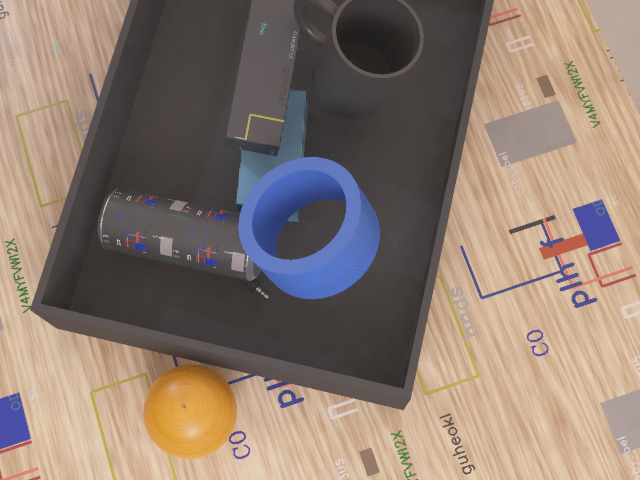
> How far away from the viewer does the can at x=174, y=233 sit (meters)? Round it.
0.78 m
> Find the distance between the surface at x=159, y=105 and the camera. Use meters. Round it.
0.87 m
> The surface at x=197, y=6 is how far from the camera (meters)? Round it.
0.90 m
> Depth-wise, which is further back, the surface at x=69, y=269 or the surface at x=615, y=3?
The surface at x=615, y=3
> camera to the surface at x=581, y=86 distance pls
Use meters. Round it.
0.87 m
> the depth at the surface at x=150, y=417 (meters)? Round it.
0.74 m
> Depth to the surface at x=280, y=46, please. Use meters. Round it.
0.79 m
